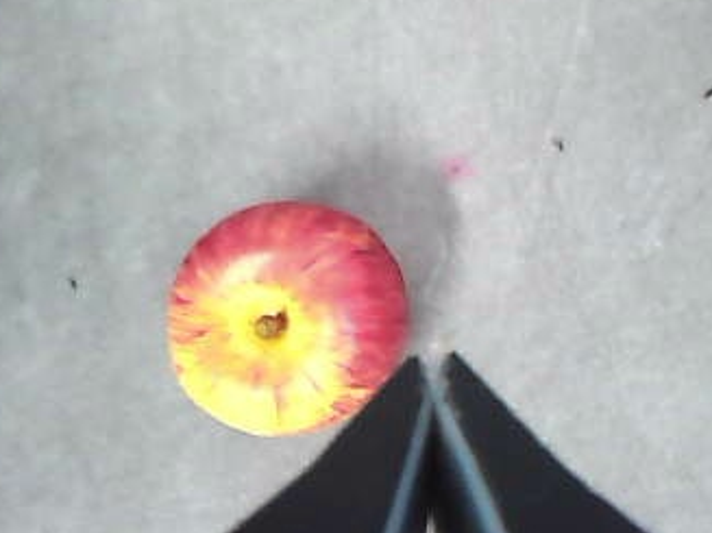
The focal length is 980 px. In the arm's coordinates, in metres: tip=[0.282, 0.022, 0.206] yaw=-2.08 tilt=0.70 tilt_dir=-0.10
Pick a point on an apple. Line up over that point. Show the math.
Apple: at (286, 318)
Going straight down, the gripper lands at: (625, 424)
Gap right in the image ~ -0.093 m
Gap up in the image ~ 0.028 m
Image right, in the arm's axes = (cos(yaw), sin(yaw)) = (cos(-2.08), sin(-2.08)) = (-0.487, -0.873)
Image up, in the arm's axes = (-sin(yaw), cos(yaw)) = (0.873, -0.487)
Move = gap right * image right + gap up * image up = -0.093 * (-0.487, -0.873) + 0.028 * (0.873, -0.487) = (0.070, 0.068) m
New position = tip + move = (0.282, 0.022) + (0.070, 0.068) = (0.352, 0.090) m
Distance to move = sqrt(0.070**2 + 0.068**2) = 0.098 m
Lined up already (within 0.02 m)? 0.098 >= 0.02, so no
